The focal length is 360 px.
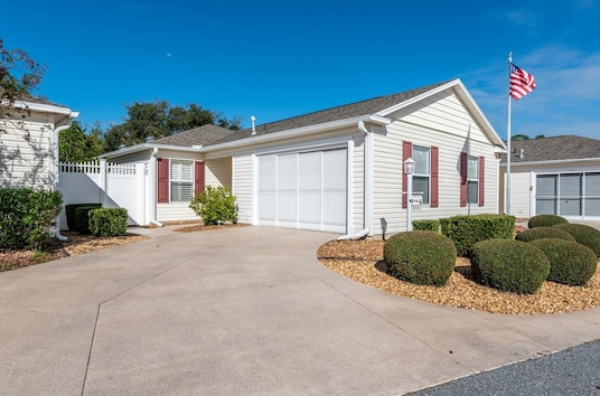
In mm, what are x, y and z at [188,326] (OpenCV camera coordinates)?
(-1137, 1316, 3750)

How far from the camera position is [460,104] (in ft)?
37.8

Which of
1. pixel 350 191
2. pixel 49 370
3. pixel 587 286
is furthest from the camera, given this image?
pixel 350 191

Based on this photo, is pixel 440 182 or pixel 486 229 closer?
pixel 486 229

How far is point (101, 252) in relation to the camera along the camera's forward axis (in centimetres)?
757

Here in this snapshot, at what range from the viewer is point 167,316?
403cm

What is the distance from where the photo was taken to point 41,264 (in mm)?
6426

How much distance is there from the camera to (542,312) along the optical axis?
4338 mm

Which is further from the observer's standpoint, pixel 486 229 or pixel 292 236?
pixel 292 236

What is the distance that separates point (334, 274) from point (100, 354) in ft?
11.5

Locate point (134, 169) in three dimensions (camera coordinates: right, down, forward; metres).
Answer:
(-5.79, -1.00, 12.99)

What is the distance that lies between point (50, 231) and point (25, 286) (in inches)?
158

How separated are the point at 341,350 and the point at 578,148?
60.4 feet

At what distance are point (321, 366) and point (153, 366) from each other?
133 cm

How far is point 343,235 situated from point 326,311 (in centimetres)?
506

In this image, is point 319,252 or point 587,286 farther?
point 319,252

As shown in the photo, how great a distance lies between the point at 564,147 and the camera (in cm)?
1710

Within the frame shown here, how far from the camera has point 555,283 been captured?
5480 millimetres

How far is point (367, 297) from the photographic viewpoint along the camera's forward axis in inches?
187

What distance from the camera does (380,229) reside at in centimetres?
901

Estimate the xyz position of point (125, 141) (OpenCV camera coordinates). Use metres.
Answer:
(-15.73, -5.11, 33.53)

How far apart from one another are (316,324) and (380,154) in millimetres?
5957

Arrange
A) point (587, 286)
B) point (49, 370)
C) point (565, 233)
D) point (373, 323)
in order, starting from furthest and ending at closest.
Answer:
point (565, 233) → point (587, 286) → point (373, 323) → point (49, 370)
